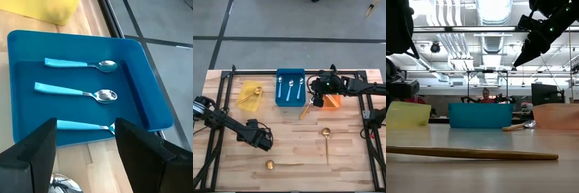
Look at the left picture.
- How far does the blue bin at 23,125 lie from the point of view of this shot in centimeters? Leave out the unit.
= 28.0
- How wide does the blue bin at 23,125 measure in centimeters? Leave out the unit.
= 18.6
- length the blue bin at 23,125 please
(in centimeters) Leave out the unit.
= 26.1
